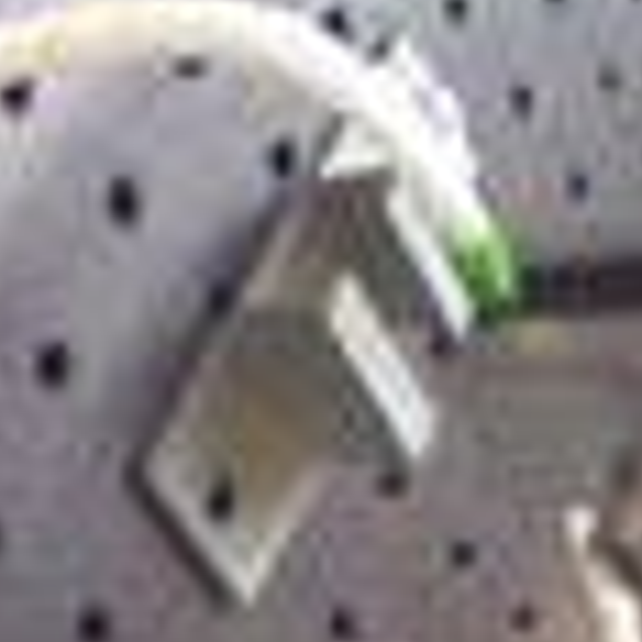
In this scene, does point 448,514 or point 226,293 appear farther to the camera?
point 448,514

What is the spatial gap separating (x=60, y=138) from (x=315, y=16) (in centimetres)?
5.9

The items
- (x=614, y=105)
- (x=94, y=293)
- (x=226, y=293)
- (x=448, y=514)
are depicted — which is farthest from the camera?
(x=614, y=105)

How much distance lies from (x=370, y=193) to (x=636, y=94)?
120 mm

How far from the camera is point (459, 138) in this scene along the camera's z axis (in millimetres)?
245

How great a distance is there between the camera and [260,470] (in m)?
0.214

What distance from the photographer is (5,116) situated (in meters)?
0.185

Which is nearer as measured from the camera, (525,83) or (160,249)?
(160,249)

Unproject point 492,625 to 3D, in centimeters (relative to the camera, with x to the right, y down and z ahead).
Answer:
(3.9, 5.2, 26.0)

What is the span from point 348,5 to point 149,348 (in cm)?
6.9

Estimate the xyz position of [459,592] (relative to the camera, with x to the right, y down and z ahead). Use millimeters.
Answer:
(31, 45, 253)

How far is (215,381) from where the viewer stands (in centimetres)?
20.7

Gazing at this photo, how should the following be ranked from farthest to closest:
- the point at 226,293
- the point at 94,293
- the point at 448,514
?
1. the point at 448,514
2. the point at 226,293
3. the point at 94,293

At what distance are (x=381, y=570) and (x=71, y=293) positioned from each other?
0.082m

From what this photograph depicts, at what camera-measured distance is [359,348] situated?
19.5 cm

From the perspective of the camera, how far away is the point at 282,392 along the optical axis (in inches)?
8.48

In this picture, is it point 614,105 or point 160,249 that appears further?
point 614,105

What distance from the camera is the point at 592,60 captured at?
282 millimetres

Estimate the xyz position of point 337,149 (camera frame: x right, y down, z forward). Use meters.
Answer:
(0.003, -0.025, 0.225)

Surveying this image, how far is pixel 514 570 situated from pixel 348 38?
0.100 m

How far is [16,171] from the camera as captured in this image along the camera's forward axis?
0.186 metres

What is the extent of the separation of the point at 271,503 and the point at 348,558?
2.5cm

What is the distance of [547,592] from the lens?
0.894 ft
